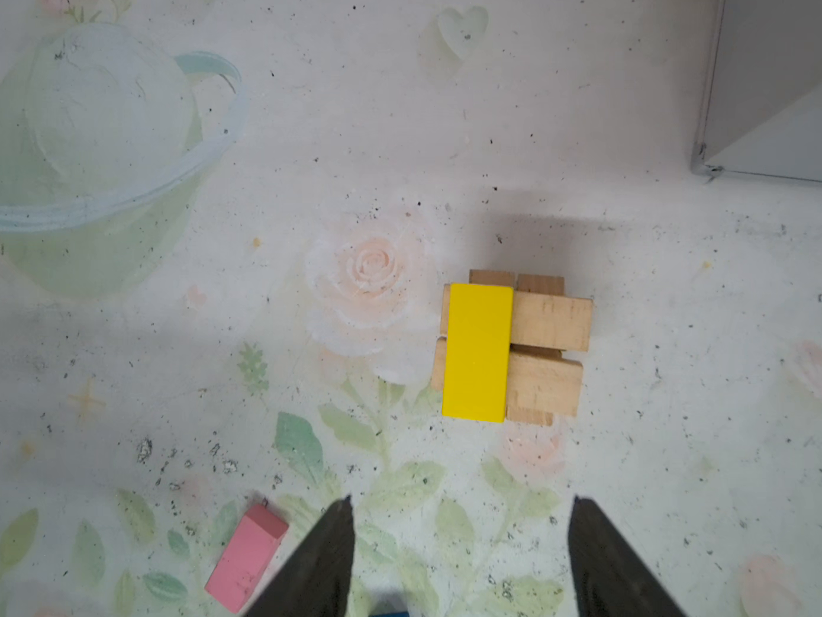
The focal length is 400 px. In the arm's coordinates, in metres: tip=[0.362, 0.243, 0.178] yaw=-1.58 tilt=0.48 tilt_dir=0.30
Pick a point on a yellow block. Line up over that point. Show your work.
Yellow block: at (476, 353)
Spot straight below the gripper: (489, 408)
Gap right in the image ≈ -0.005 m
Gap up in the image ≈ 0.024 m
Image right, in the arm's axes = (cos(yaw), sin(yaw)) = (cos(-1.58), sin(-1.58)) = (-0.009, -1.000)
Image up, in the arm's axes = (-sin(yaw), cos(yaw)) = (1.000, -0.009)
Move = gap right · image right + gap up · image up = -0.005 · (-0.009, -1.000) + 0.024 · (1.000, -0.009) = (0.024, 0.005) m
Goal = tip + move = (0.362, 0.243) + (0.024, 0.005) = (0.386, 0.248) m
Distance to move = √(0.024² + 0.005²) = 0.025 m
Already lined up (within 0.02 m)? 0.025 ≥ 0.02, so no
